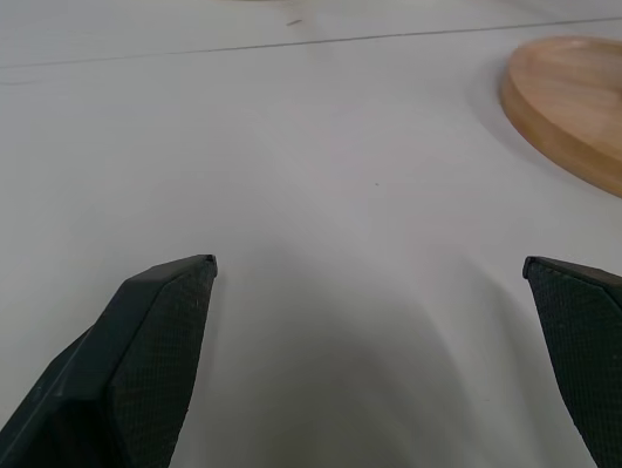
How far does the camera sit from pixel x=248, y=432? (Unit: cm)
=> Pixel x=248, y=432 is at a depth of 9.5 centimetres.
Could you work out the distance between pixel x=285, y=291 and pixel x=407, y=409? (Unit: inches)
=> Pixel x=285, y=291 and pixel x=407, y=409 sit about 1.7 inches from each other.
